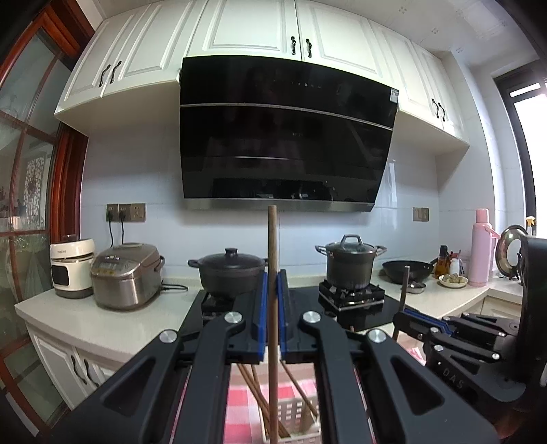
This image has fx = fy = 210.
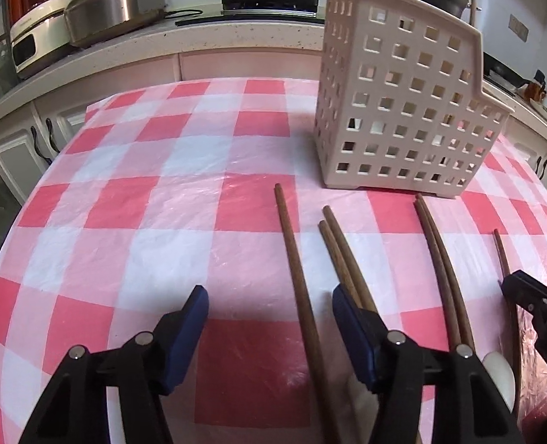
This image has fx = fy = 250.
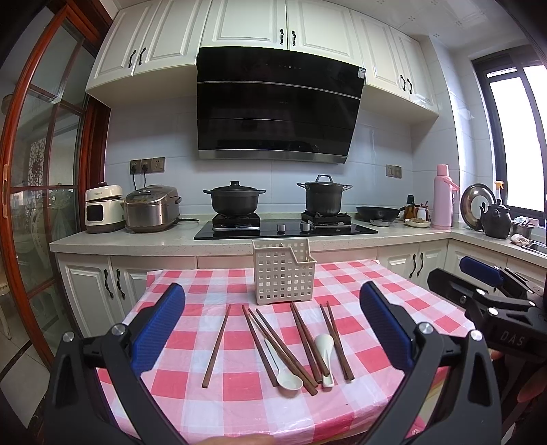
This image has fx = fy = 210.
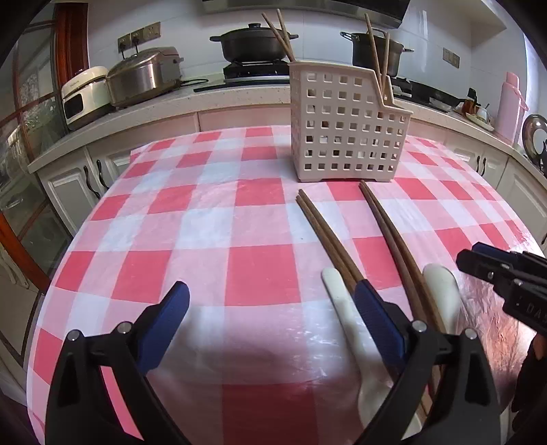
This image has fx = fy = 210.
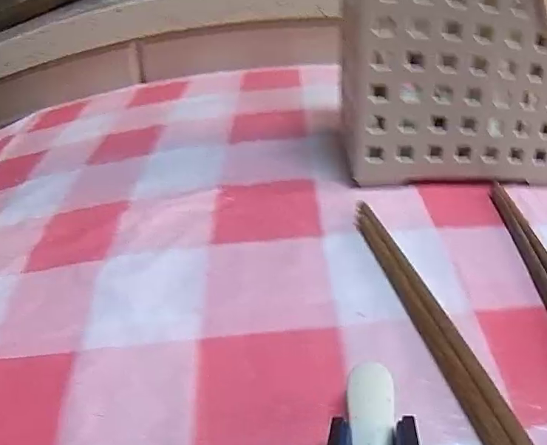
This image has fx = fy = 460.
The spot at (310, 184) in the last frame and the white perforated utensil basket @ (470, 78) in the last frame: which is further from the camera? the spot at (310, 184) in the last frame
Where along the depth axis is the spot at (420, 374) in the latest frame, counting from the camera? 15.3 cm
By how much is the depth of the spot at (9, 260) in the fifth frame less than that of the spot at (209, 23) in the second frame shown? 4.7 cm
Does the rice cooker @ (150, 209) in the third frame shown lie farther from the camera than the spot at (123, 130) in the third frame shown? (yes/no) no
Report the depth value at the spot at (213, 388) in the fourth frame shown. 10.1 cm
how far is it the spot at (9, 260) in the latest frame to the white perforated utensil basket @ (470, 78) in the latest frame 27.7 cm
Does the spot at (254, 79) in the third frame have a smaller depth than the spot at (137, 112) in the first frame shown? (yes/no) no
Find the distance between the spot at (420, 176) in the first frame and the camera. 118.2 cm
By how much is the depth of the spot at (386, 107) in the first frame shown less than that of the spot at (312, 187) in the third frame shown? 30.4 cm
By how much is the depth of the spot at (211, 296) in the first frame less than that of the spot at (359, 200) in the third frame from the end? 77.2 cm
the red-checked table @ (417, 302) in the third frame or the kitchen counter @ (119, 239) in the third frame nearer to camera the red-checked table
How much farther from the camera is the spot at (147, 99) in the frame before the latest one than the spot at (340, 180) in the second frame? 35.8 cm
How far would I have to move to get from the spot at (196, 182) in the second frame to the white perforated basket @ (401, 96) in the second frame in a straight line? 16.0 cm
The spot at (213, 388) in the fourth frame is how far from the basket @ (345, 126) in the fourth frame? 27.0 cm
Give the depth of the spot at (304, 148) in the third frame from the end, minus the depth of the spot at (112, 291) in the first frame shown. 64.0 cm
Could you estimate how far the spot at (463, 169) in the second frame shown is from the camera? 16.3 cm
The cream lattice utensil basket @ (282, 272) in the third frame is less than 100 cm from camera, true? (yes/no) yes
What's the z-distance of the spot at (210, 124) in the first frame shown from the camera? 70.1 cm
